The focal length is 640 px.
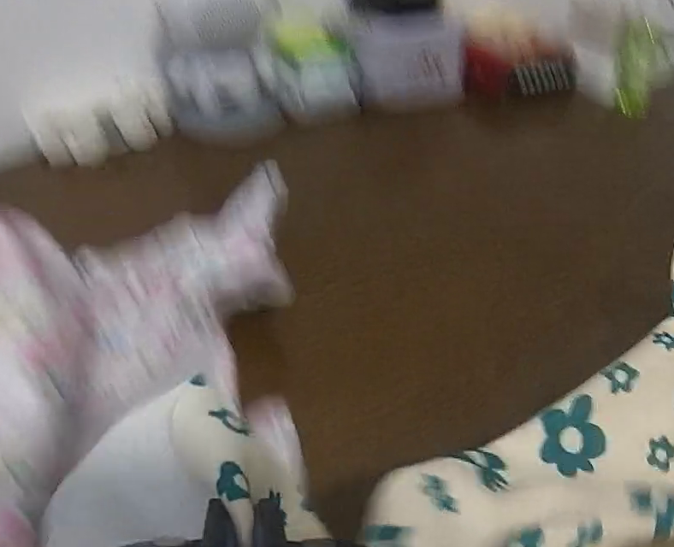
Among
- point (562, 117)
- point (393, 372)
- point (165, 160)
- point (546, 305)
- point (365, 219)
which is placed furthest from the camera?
point (562, 117)

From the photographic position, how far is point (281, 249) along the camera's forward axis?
1.076 ft

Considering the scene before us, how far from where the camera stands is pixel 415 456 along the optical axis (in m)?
0.224

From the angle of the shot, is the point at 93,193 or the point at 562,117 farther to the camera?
the point at 562,117

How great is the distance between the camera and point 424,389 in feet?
0.824

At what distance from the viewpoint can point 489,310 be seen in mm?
291

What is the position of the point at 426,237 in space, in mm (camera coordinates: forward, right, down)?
(338, 47, -20)

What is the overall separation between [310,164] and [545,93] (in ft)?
0.813

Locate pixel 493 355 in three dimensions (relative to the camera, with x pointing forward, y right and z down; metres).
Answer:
(0.268, 0.068, 0.034)

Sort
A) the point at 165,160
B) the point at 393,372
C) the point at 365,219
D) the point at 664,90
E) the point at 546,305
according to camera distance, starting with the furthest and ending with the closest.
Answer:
the point at 664,90 → the point at 165,160 → the point at 365,219 → the point at 546,305 → the point at 393,372

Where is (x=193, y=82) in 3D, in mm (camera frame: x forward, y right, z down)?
(464, -105, -147)

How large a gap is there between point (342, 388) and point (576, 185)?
0.230 metres

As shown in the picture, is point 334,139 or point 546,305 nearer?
point 546,305

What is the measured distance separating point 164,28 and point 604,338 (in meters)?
0.376

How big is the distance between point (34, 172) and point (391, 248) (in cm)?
25.9

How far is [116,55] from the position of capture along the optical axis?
18.53 inches

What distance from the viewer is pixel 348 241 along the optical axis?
0.333 meters

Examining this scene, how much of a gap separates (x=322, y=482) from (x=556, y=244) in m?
0.195

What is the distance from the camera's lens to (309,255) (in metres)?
0.324

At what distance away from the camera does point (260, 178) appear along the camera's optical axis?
38.3 cm

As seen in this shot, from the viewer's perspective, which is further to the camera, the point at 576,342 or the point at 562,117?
the point at 562,117

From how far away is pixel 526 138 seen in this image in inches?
17.49

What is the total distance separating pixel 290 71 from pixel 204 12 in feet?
0.289
